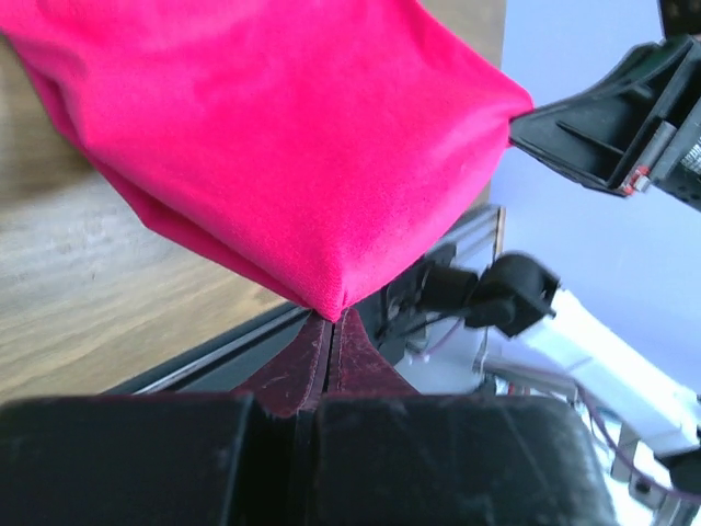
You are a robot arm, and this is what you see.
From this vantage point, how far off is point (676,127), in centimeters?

about 27.7 centimeters

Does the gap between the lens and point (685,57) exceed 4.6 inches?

yes

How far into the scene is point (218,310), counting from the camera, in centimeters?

about 27.4 centimeters

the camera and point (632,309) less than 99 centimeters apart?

yes

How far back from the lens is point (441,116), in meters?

about 0.238 meters

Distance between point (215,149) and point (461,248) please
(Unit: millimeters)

about 499 millimeters

